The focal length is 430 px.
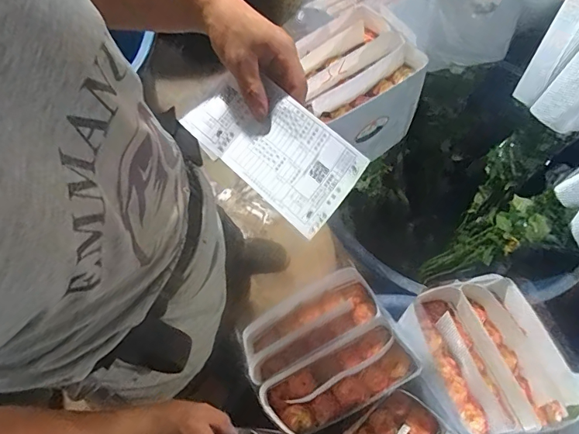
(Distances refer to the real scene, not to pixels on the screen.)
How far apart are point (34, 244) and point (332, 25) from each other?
0.651 metres

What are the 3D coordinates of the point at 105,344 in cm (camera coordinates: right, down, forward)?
(-15.3, 10.6, 35.8)

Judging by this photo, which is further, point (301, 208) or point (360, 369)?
point (360, 369)

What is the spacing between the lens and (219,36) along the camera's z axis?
1.310 ft

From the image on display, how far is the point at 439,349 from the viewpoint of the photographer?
0.646 metres

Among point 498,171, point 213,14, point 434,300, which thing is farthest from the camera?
point 498,171

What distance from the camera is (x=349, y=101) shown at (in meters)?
0.696

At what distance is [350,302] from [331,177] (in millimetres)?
335

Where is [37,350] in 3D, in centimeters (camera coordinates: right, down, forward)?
(-19.2, 10.2, 32.8)

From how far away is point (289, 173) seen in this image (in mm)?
416

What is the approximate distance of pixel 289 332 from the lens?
0.681 meters

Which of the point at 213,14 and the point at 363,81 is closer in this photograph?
the point at 213,14

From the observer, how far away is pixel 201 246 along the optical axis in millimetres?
448

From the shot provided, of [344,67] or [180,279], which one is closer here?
[180,279]

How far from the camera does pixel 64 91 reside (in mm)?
263

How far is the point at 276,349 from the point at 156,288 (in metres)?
0.340

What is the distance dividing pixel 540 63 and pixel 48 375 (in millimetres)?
974

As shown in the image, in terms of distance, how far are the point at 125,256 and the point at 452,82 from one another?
91.8 centimetres

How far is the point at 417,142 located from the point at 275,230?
50.5 centimetres

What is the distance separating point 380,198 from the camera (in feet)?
3.341

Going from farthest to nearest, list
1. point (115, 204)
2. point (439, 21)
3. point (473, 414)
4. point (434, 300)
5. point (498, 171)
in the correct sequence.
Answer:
point (498, 171)
point (439, 21)
point (434, 300)
point (473, 414)
point (115, 204)

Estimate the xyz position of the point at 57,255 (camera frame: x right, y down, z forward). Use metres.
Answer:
(-0.137, 0.023, 0.255)

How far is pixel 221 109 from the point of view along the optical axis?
0.436 metres
